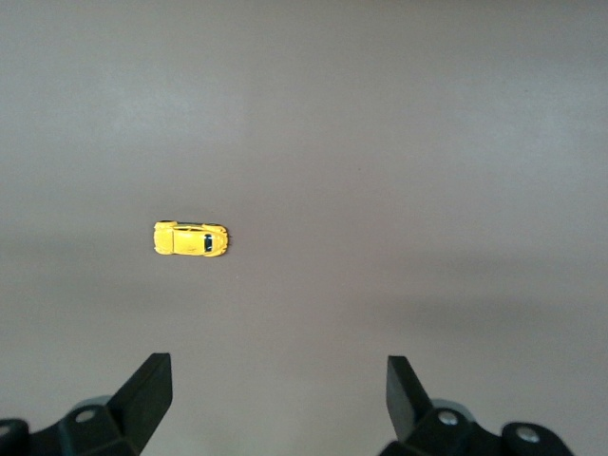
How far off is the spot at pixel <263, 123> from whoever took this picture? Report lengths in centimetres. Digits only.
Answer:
51.2
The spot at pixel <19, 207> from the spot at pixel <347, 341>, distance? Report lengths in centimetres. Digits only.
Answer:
53.1
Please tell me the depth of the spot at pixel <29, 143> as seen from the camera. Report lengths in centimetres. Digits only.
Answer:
53.0
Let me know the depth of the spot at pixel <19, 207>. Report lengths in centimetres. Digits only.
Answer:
54.5
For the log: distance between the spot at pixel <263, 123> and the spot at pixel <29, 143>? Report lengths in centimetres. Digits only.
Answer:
34.4
